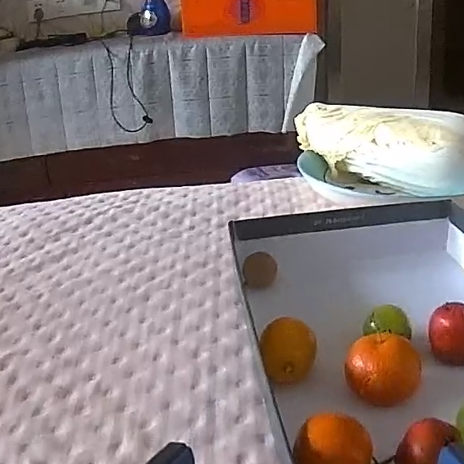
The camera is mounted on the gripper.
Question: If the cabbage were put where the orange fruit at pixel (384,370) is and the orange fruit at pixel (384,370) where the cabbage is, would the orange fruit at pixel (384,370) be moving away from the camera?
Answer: yes

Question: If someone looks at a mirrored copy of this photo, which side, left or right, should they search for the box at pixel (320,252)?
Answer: left

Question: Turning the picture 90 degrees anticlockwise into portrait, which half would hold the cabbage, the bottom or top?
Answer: top

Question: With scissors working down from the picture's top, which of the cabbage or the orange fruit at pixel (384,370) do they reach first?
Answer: the cabbage

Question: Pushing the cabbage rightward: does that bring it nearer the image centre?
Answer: no

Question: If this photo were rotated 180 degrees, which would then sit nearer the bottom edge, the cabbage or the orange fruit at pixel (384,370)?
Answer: the cabbage

